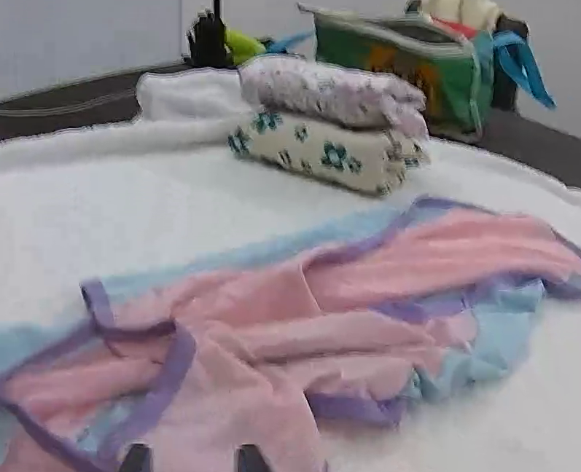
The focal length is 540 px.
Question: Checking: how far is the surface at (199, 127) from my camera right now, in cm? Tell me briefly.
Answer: In this image, the depth of the surface at (199, 127) is roughly 59.9 cm.

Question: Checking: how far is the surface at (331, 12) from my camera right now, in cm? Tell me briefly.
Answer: In this image, the depth of the surface at (331, 12) is roughly 82.0 cm.

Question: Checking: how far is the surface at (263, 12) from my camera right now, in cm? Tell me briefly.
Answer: In this image, the depth of the surface at (263, 12) is roughly 296.3 cm.

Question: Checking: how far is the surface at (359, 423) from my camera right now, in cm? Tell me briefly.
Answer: In this image, the depth of the surface at (359, 423) is roughly 25.7 cm.

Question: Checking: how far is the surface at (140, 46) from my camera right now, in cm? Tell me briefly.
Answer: In this image, the depth of the surface at (140, 46) is roughly 249.0 cm.

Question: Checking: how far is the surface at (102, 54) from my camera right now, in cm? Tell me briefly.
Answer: In this image, the depth of the surface at (102, 54) is roughly 233.1 cm.

